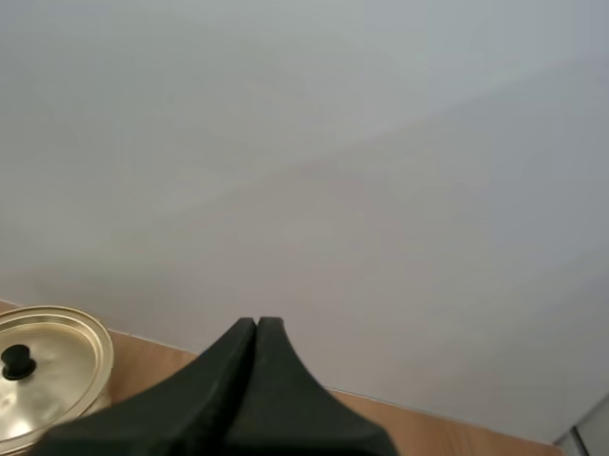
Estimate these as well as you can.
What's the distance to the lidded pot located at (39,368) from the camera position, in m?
About 0.386 meters.
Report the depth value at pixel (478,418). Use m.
About 0.510 meters.
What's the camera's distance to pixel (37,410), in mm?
About 355 millimeters.
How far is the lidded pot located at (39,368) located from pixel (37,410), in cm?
About 4.6 centimeters.
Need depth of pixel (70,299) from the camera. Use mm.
About 502 millimeters.
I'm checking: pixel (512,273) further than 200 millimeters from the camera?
Yep.
